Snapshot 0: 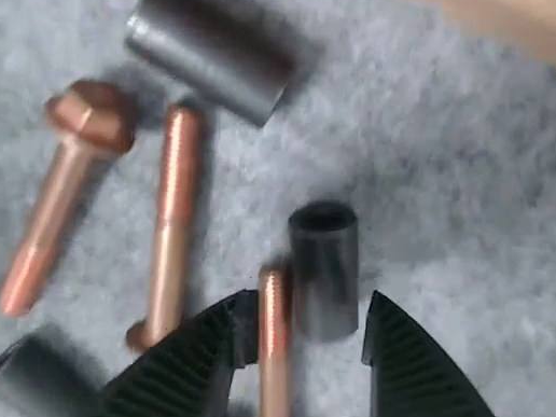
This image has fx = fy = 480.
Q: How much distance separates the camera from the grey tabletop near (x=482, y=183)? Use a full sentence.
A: In this image, the depth of the grey tabletop near (x=482, y=183) is roughly 12.9 cm.
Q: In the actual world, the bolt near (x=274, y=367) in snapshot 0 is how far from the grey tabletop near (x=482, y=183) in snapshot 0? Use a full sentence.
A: Measured in 3D, the distance from the bolt near (x=274, y=367) in snapshot 0 to the grey tabletop near (x=482, y=183) in snapshot 0 is 8.0 cm.
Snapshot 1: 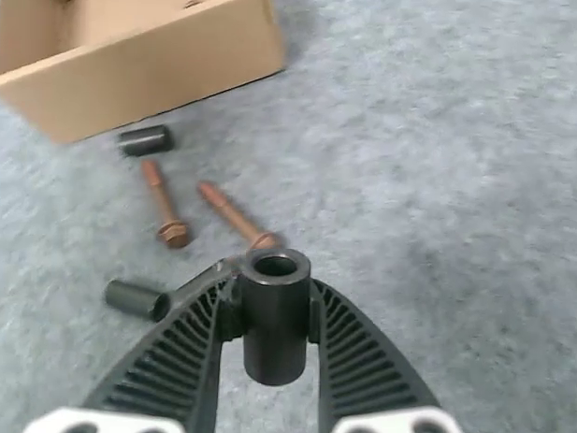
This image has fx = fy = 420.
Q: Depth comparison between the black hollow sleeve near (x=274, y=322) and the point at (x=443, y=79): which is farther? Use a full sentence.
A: Of the black hollow sleeve near (x=274, y=322) and the point at (x=443, y=79), the more distant from the viewpoint is the point at (x=443, y=79).
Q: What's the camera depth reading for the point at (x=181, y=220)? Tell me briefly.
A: The point at (x=181, y=220) is at a depth of 27.8 cm.
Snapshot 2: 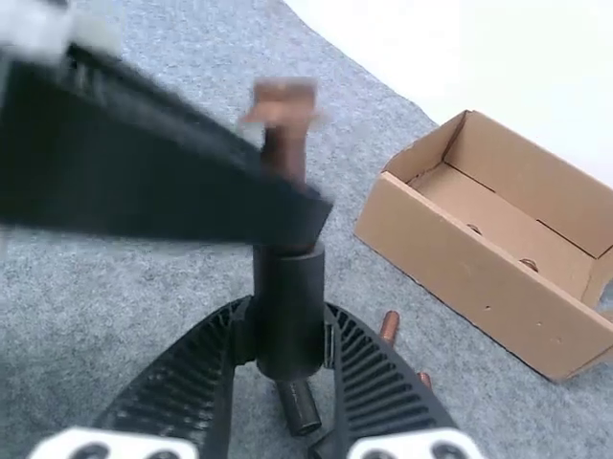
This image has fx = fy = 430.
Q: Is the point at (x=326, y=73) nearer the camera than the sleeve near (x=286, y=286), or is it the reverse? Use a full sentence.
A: Looking at the point at (x=326, y=73) and the sleeve near (x=286, y=286), the camera sits closer to the sleeve near (x=286, y=286).
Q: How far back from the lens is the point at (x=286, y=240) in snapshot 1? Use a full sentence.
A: The distance from the camera to the point at (x=286, y=240) in snapshot 1 is 25.6 cm.
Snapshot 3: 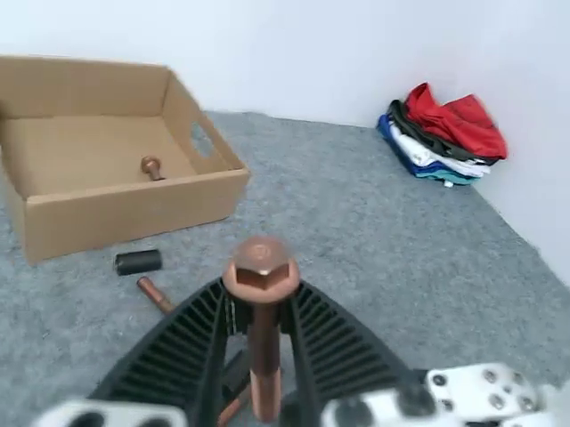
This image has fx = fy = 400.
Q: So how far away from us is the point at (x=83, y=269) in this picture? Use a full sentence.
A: In camera coordinates, the point at (x=83, y=269) has a depth of 32.7 cm.
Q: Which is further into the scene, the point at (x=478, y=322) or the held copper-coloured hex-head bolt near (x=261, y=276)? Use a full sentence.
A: As for the point at (x=478, y=322) and the held copper-coloured hex-head bolt near (x=261, y=276), the farther away is the point at (x=478, y=322).
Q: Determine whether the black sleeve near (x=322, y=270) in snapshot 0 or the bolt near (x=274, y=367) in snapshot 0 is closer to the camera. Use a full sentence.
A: Depth-wise, of the black sleeve near (x=322, y=270) in snapshot 0 and the bolt near (x=274, y=367) in snapshot 0, the nearer is the black sleeve.
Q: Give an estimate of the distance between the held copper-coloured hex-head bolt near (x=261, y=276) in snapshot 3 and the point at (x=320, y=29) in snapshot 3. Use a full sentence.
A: A straight line from the held copper-coloured hex-head bolt near (x=261, y=276) in snapshot 3 to the point at (x=320, y=29) in snapshot 3 would be 53.3 cm long.
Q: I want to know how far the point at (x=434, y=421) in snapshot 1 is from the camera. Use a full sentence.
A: The camera is separated from the point at (x=434, y=421) in snapshot 1 by 7.4 cm.
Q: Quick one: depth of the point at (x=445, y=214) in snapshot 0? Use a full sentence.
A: Looking through the camera, the point at (x=445, y=214) in snapshot 0 is about 13.3 cm away.
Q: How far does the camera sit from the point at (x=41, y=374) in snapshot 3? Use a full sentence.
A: The distance from the camera to the point at (x=41, y=374) in snapshot 3 is 26.3 cm.
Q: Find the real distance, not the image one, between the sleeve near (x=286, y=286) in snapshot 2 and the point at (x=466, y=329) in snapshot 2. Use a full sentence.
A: The Euclidean distance from the sleeve near (x=286, y=286) in snapshot 2 to the point at (x=466, y=329) in snapshot 2 measures 25.7 cm.
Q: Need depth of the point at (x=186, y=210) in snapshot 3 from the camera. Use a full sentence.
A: The estimated depth of the point at (x=186, y=210) in snapshot 3 from the camera is 37.5 cm.
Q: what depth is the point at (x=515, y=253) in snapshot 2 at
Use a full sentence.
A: The distance from the camera to the point at (x=515, y=253) in snapshot 2 is 40.3 cm.
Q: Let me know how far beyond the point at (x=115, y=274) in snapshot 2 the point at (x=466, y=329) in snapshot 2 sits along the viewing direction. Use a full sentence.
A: The depth of the point at (x=466, y=329) in snapshot 2 minus the depth of the point at (x=115, y=274) in snapshot 2 comes out to 4.9 cm.
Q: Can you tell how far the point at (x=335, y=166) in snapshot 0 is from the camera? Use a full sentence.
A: Measured from the camera, the point at (x=335, y=166) in snapshot 0 is 13.0 cm away.
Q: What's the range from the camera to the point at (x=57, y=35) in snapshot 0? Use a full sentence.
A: The point at (x=57, y=35) in snapshot 0 has a depth from the camera of 12.0 cm.
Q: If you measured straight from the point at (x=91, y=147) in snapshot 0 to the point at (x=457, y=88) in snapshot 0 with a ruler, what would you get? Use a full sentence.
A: A straight line from the point at (x=91, y=147) in snapshot 0 to the point at (x=457, y=88) in snapshot 0 would be 8.9 cm long.
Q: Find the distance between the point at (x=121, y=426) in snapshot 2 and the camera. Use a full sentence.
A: Seen from the camera, the point at (x=121, y=426) in snapshot 2 lies at a depth of 7.3 cm.
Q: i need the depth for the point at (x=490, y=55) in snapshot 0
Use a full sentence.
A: The point at (x=490, y=55) in snapshot 0 appears at a camera distance of 11.7 cm.
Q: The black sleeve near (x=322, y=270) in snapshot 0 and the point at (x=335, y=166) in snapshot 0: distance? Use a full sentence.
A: The estimated distance from the point at (x=335, y=166) in snapshot 0 to the black sleeve near (x=322, y=270) in snapshot 0 is 2.8 cm.
